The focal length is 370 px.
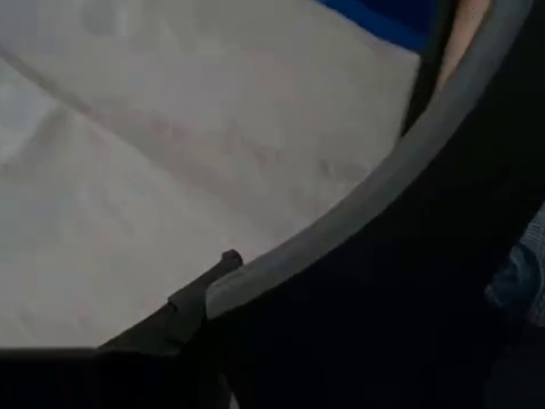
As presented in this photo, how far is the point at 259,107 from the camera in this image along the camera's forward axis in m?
0.44

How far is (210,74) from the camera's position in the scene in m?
0.41

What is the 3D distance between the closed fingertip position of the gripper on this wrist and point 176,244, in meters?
0.32

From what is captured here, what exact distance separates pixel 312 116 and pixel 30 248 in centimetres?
34.3

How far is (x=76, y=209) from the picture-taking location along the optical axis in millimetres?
367

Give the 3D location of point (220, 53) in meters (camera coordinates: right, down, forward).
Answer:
(-0.058, -0.167, 0.410)

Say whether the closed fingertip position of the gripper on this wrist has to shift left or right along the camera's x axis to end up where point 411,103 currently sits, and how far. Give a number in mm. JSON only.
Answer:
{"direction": "right", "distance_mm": 174}

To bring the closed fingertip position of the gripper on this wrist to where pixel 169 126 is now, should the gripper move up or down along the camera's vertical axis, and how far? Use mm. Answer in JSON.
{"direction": "up", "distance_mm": 104}

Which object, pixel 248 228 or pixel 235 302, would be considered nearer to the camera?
pixel 235 302

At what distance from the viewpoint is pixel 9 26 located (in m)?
0.33

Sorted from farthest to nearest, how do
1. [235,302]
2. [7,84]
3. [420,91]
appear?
[420,91]
[7,84]
[235,302]

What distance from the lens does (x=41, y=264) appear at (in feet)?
1.17

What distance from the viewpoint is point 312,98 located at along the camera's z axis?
46.4cm

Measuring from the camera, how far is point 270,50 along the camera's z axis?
0.43m

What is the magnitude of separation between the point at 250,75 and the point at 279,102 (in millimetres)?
48

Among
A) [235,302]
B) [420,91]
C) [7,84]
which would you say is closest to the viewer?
[235,302]

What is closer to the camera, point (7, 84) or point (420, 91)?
point (7, 84)

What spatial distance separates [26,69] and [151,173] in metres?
0.14

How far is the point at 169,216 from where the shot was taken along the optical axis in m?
0.41

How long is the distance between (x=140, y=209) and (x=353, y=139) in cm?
28.6

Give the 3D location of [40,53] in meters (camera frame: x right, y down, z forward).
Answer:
(-0.216, -0.140, 0.341)

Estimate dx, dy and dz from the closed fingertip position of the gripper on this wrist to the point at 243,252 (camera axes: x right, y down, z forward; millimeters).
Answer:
(-46, 38, 331)

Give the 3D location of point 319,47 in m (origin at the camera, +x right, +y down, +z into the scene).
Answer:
(0.058, -0.195, 0.456)

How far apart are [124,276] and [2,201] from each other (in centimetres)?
13.1

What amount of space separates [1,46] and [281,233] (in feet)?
1.10

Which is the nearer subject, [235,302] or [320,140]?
[235,302]

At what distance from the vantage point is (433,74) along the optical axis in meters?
0.45
